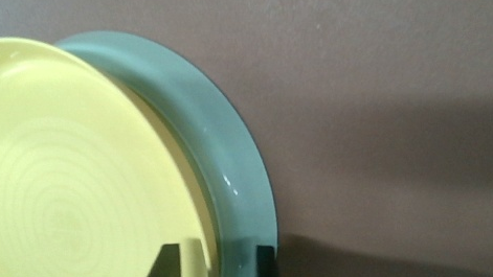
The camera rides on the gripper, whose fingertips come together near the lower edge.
Which vertical adjustment, up or down in the camera picture, aims the jaws straight at the yellow plate at (51, 185)?
Options: up | down
-> up
How far is the yellow plate at (51, 185) beyond where the jaws currently end, along the gripper axis?
Options: 1.8 inches | 3.2 inches
-> 1.8 inches
Can you see if the yellow plate at (51, 185) is left of the fingertips?
Options: Yes | No
-> Yes
